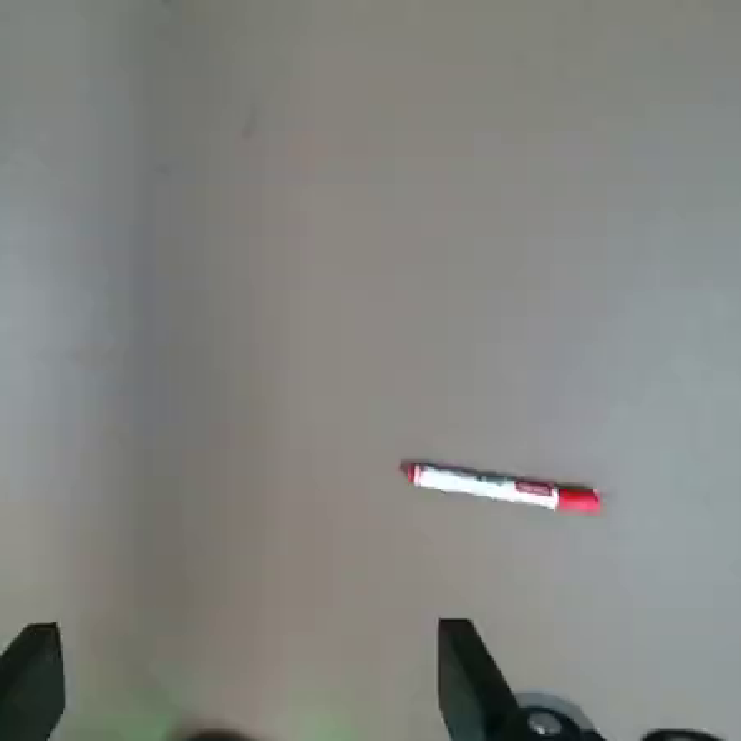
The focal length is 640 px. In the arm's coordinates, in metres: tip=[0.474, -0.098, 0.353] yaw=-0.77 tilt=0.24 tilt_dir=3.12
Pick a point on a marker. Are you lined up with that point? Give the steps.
Marker: pixel (423, 474)
Where the gripper would land: (363, 345)
Error right in the picture: about 0.050 m
Error up in the picture: about -0.100 m
Picture right, in the arm's axes = (cos(yaw), sin(yaw)) = (cos(-0.77), sin(-0.77)) = (0.718, -0.696)
Picture up, in the arm's axes = (-sin(yaw), cos(yaw)) = (0.696, 0.718)
Move = error right * picture right + error up * picture up = 0.050 * (0.718, -0.696) + (-0.100) * (0.696, 0.718) = (-0.034, -0.107) m
Target = tip + move = (0.474, -0.098) + (-0.034, -0.107) = (0.440, -0.205) m
Distance to move = sqrt((-0.034)^2 + (-0.107)^2) = 0.112 m
Lined up (within 0.02 m)? 0.112 >= 0.02, so no
